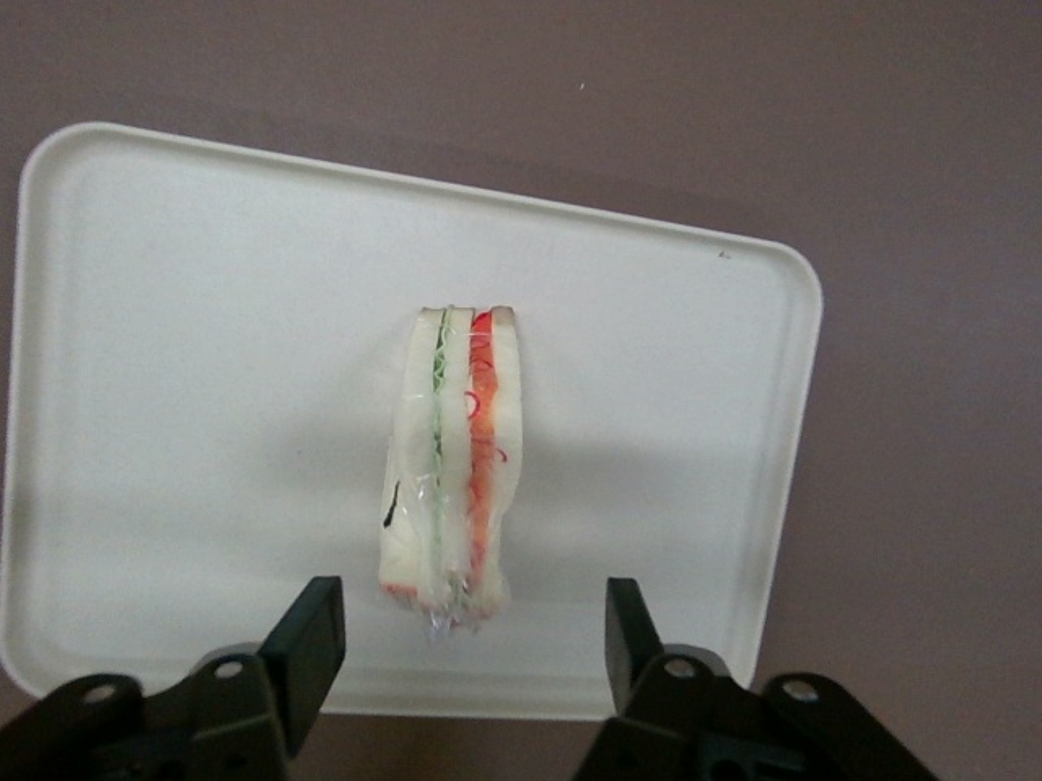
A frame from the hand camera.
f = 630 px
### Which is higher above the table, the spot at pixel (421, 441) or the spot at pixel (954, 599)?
spot at pixel (421, 441)

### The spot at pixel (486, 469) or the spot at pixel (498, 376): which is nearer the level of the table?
spot at pixel (498, 376)

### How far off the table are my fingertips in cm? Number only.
16.2

